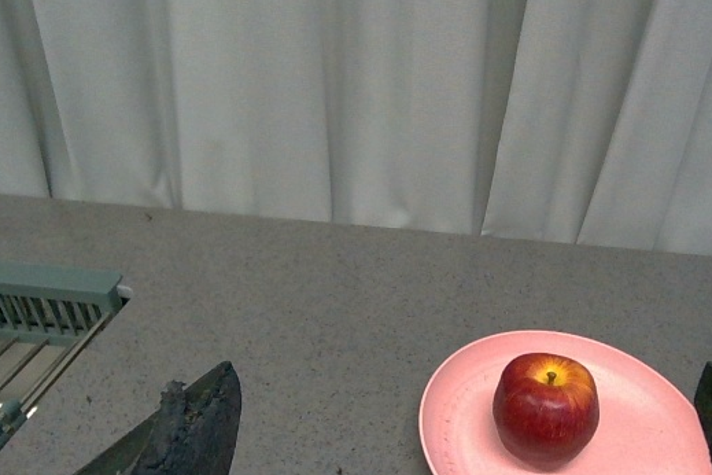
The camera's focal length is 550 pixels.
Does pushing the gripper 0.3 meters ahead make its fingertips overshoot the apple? yes
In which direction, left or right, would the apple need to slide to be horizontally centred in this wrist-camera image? left
